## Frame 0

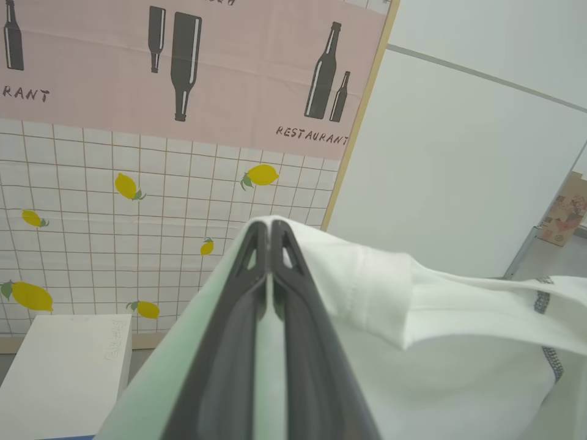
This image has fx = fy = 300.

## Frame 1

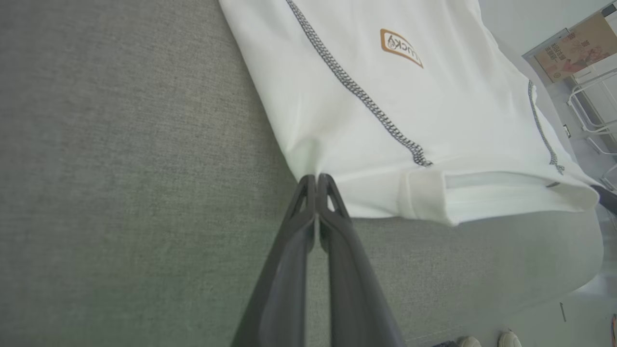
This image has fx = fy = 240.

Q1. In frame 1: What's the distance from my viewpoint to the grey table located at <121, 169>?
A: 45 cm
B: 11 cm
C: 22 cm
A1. B: 11 cm

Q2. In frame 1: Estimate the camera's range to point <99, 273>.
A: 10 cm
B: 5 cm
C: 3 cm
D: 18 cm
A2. A: 10 cm

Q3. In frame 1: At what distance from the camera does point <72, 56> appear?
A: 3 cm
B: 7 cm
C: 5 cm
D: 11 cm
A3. D: 11 cm

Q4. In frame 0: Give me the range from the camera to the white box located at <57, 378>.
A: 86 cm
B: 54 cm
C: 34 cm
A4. B: 54 cm

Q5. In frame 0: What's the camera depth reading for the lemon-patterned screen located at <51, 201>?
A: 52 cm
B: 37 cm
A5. A: 52 cm

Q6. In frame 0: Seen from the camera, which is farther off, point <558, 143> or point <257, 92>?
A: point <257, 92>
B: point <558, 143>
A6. B: point <558, 143>

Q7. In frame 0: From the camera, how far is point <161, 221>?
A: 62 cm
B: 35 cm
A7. A: 62 cm

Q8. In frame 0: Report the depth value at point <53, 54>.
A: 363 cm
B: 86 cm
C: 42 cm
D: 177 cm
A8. C: 42 cm

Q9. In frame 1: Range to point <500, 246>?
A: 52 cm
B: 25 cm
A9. B: 25 cm

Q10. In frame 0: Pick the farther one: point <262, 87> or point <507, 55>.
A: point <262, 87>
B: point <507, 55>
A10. B: point <507, 55>

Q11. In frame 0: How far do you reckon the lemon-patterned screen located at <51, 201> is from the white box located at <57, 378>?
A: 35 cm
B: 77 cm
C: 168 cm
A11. A: 35 cm

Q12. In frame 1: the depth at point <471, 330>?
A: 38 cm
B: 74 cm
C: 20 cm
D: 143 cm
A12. C: 20 cm

